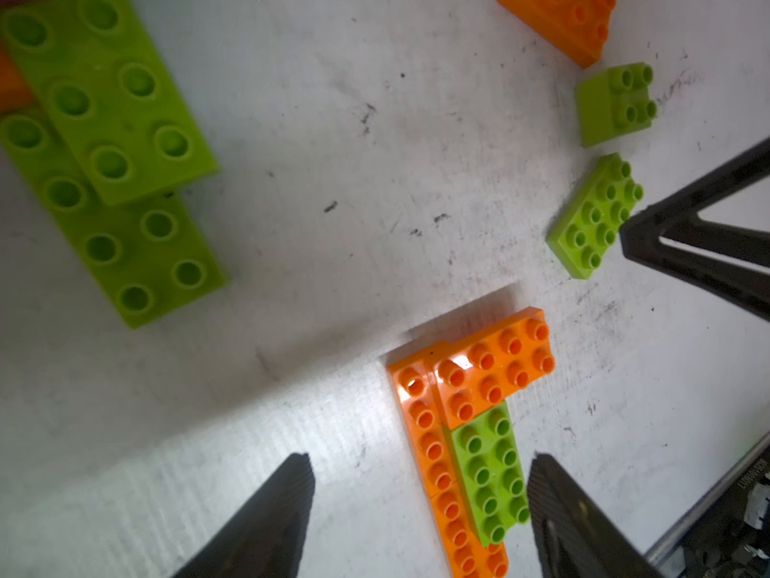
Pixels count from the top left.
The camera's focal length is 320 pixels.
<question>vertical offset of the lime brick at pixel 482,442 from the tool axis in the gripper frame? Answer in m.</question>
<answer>down 0.035 m</answer>
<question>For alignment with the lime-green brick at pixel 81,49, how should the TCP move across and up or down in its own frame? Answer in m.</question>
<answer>left 0.089 m and up 0.102 m</answer>
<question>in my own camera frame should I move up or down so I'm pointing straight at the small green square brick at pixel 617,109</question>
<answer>up</answer>
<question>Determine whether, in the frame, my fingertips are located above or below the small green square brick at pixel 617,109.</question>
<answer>below</answer>
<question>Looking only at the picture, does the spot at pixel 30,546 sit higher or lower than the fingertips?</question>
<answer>lower</answer>
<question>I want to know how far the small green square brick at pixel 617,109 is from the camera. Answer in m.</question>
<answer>0.164 m</answer>
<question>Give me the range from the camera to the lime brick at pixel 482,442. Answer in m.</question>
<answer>0.145 m</answer>
